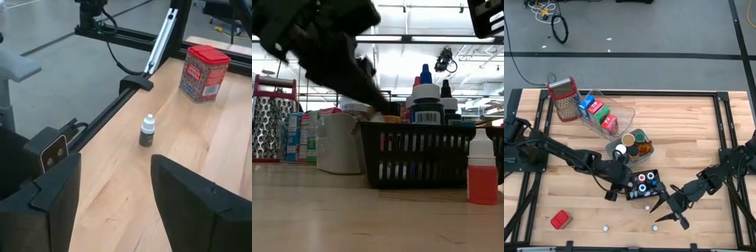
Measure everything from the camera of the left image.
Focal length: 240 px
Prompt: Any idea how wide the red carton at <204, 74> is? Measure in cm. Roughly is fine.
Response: About 7 centimeters

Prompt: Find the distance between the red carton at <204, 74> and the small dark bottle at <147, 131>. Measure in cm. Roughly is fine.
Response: About 16 centimeters

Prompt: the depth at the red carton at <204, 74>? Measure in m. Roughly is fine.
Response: About 0.39 meters

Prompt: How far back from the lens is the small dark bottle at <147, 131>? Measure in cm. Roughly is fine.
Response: About 32 centimeters

